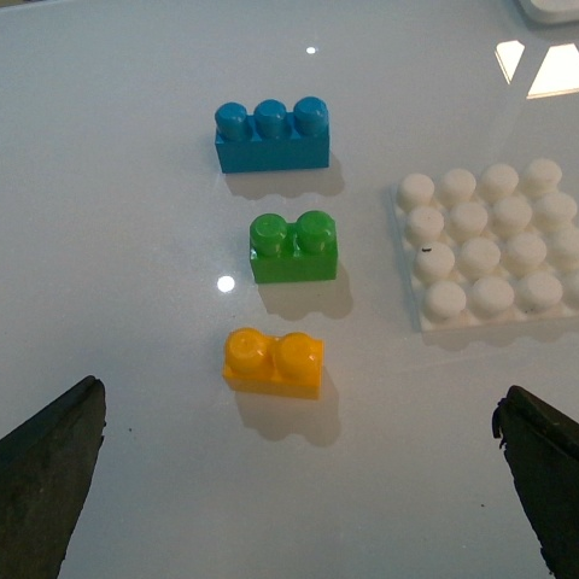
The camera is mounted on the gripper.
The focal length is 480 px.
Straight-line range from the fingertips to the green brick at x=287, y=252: 9.5 in.
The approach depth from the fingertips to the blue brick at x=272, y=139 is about 12.8 in.
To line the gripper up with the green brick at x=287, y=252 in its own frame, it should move 0.5 in to the right and 2.9 in down.
